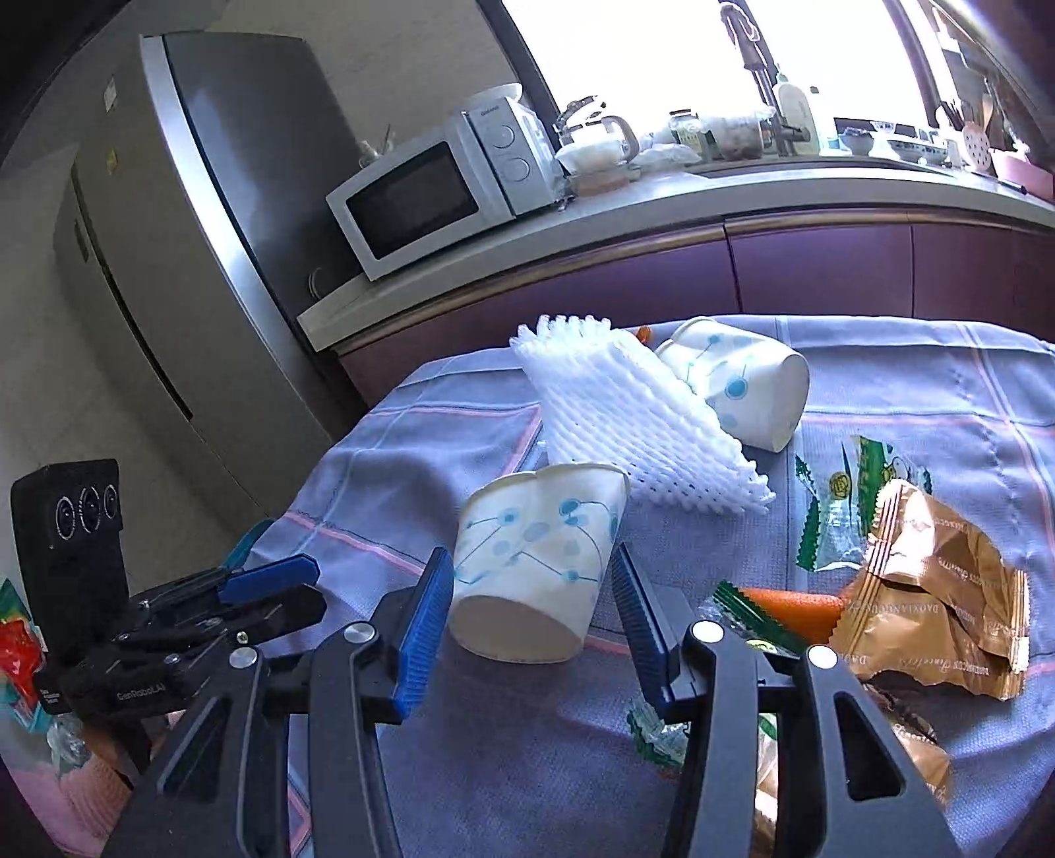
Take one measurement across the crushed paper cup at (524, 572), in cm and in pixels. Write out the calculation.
Actual size ≈ 9.0 cm
Edge pixels: (498, 660), (556, 465)
Apparent size = √((556 - 498)² + (660 - 465)²) = 203 px
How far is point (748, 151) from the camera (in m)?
0.683
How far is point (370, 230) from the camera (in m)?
0.752
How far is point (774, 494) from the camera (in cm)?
16.0
